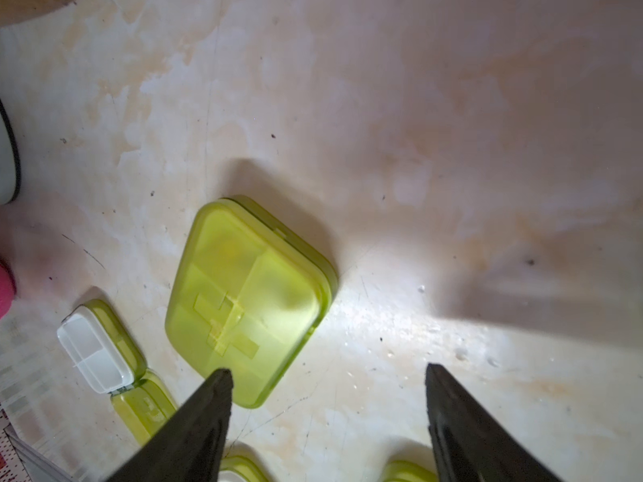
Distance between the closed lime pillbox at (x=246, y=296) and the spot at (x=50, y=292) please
About 0.252 m.
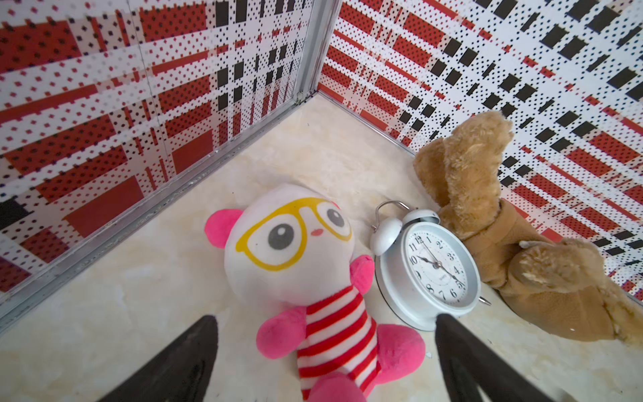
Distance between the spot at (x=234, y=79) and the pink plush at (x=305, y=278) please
About 0.289 m.
